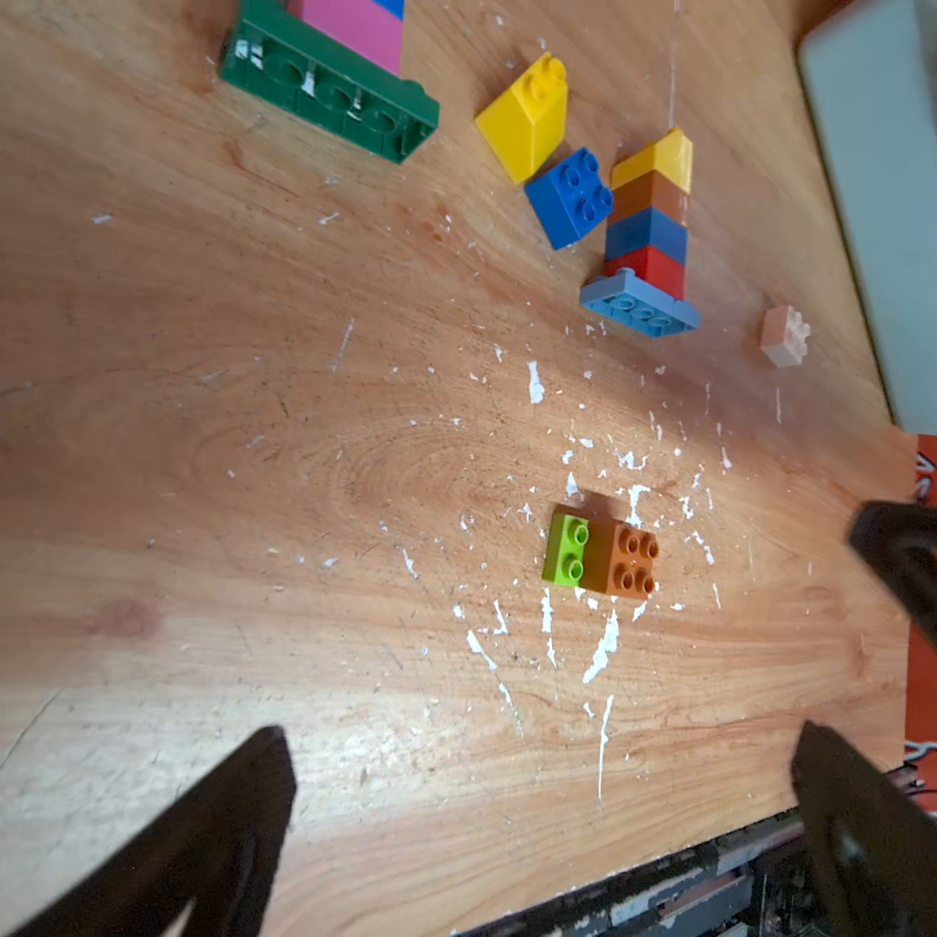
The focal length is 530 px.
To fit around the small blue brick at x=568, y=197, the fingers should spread 3.5 centimeters.
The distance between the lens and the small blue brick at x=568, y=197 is 24.6 centimeters.
